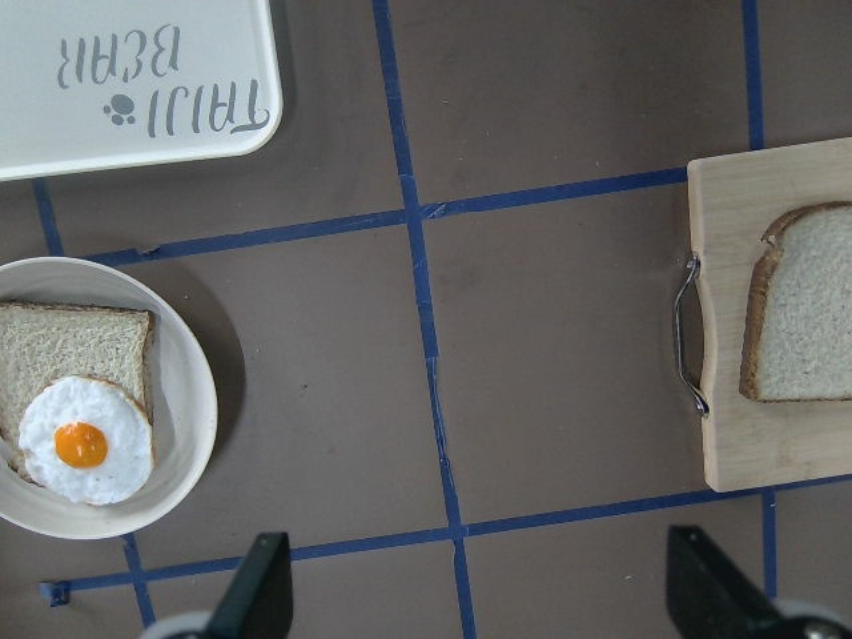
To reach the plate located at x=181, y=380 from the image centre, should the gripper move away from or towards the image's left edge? Towards
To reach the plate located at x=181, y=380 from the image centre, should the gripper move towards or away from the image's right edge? Away from
